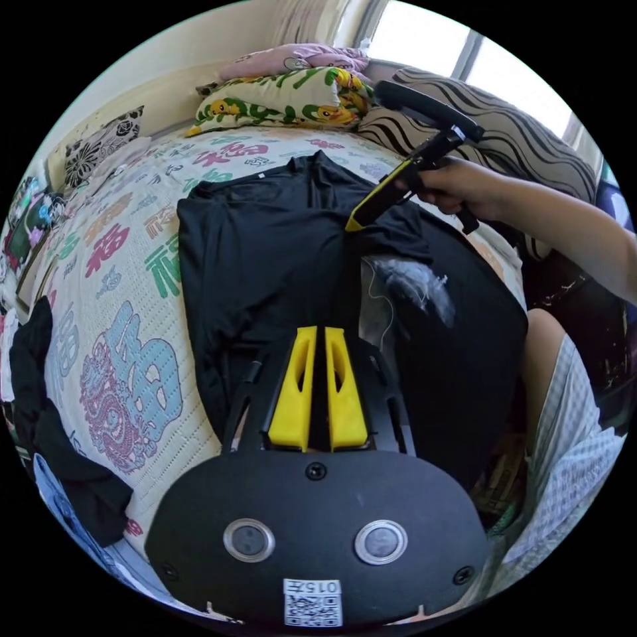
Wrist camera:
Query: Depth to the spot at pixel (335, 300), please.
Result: About 204 mm.
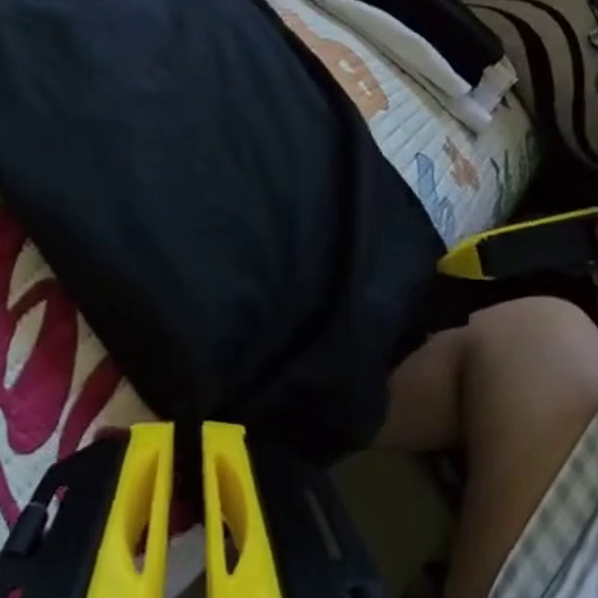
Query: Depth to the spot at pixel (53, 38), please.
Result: About 209 mm.
